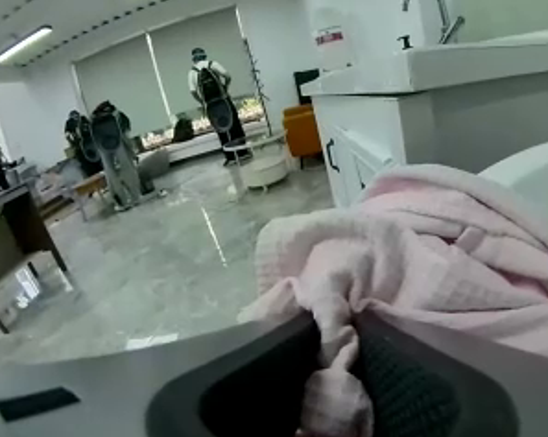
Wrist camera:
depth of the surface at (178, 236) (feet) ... 7
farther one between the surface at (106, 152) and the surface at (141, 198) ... surface at (141, 198)
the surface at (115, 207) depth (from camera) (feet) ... 11
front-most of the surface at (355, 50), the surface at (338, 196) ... surface at (338, 196)
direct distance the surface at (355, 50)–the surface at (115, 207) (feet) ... 11
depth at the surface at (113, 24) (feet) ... 13
